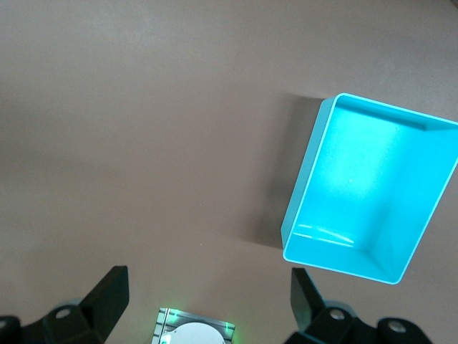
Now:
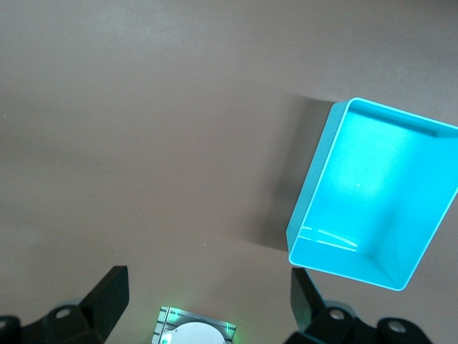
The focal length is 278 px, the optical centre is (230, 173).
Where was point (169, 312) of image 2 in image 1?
[168, 313]
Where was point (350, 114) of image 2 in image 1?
[338, 110]
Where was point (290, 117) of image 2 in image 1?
[281, 115]
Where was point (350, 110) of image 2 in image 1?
[337, 106]
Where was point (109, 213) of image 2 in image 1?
[105, 216]
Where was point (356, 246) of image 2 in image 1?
[352, 241]
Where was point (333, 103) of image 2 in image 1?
[322, 100]
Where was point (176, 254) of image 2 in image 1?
[173, 254]
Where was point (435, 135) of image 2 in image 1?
[425, 128]
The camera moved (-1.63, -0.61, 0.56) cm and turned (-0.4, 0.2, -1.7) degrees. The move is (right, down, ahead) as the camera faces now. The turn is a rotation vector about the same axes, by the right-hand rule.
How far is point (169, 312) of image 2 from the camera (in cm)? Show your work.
Same point in image 1: (168, 313)
Lens distortion: small
Corrected for the turn = (168, 313) rotated by (0.4, -0.2, 1.7) degrees = (163, 309)
Disparity in x = 163 - 169 = -6 px, too small to triangulate
Estimated depth ≈ 69.4 cm
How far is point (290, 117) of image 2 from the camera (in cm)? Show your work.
Same point in image 1: (281, 115)
Lens distortion: small
Corrected for the turn = (281, 115) rotated by (0.4, -0.2, 1.7) degrees = (282, 115)
Disparity in x = 282 - 290 = -8 px, too small to triangulate
Estimated depth ≈ 55.2 cm
